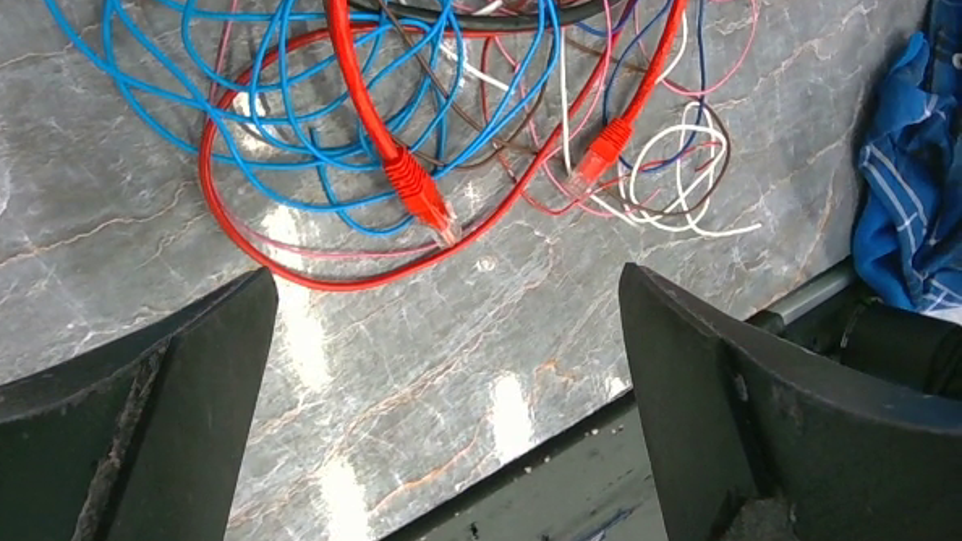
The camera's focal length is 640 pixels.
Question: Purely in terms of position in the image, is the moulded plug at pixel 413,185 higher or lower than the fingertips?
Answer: higher

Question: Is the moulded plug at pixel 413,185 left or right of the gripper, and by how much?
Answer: 12 mm to the left

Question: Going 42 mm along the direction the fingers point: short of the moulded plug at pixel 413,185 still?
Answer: yes

